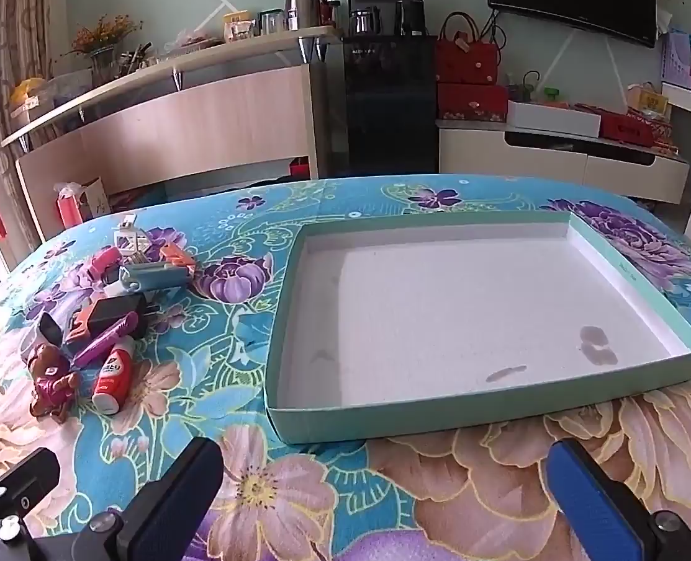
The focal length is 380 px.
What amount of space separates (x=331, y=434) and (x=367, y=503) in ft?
0.142

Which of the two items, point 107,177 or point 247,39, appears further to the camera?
point 107,177

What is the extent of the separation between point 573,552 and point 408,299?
22.1 cm

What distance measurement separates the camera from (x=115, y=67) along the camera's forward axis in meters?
1.387

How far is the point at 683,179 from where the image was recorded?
1.304m

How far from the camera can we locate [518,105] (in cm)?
132.2

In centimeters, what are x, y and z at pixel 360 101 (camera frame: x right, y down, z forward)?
(4.1, -65.7, 128.3)

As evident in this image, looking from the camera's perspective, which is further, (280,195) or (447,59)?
(447,59)

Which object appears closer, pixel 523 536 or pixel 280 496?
pixel 523 536

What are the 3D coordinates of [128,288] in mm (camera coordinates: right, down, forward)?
(-206, 1, 319)

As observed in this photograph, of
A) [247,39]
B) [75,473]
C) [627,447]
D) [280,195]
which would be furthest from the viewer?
[247,39]

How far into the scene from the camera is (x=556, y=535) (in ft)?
0.423

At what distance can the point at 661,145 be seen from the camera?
1.327 m

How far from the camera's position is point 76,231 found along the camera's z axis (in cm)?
58.4

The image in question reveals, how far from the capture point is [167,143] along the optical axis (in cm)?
153.3

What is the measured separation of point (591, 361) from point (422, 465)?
0.473 feet

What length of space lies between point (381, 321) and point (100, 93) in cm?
130.8

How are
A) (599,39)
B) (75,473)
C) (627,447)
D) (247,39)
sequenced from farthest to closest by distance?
1. (599,39)
2. (247,39)
3. (75,473)
4. (627,447)

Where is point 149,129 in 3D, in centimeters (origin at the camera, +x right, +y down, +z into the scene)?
(-90.3, -71.5, 149.2)

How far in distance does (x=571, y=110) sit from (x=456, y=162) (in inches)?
22.86

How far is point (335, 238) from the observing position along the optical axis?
38.5 cm

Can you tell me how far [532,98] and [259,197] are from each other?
1.610 m

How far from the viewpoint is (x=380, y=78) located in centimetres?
122.6
